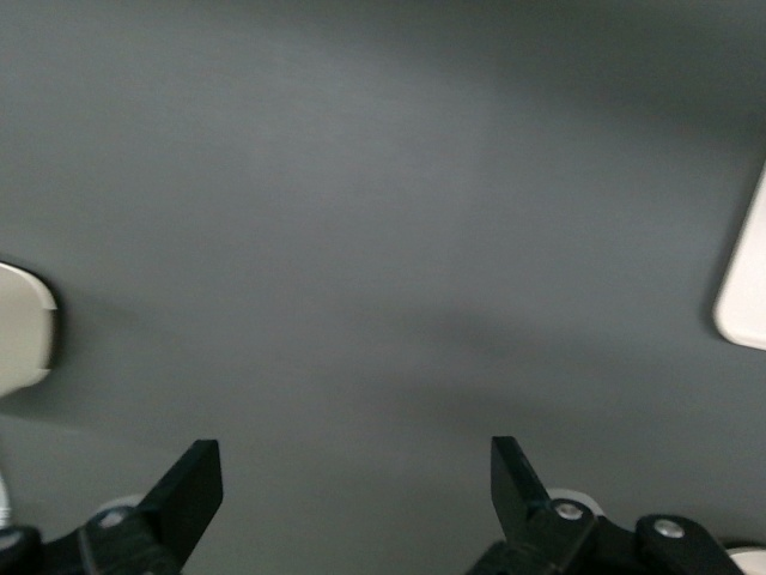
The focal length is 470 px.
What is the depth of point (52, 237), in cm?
49.5
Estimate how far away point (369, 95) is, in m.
0.448
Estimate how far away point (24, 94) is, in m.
0.467
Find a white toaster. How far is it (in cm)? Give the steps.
Location: (25, 330)
Endpoints: (29, 273), (29, 386)
Size in the image = 386 - 273 = 113 px
Actual size ≈ 12.1 cm
Distance from the camera = focal length * actual size / size in the image = 470 * 12.1 / 113 = 50.3 cm
